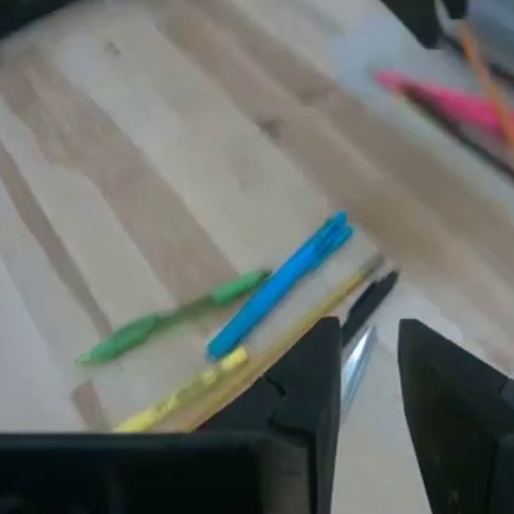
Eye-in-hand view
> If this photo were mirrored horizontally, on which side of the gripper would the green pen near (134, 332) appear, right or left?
Right
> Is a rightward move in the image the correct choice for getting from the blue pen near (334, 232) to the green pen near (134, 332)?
No
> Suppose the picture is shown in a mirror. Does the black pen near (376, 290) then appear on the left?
Yes
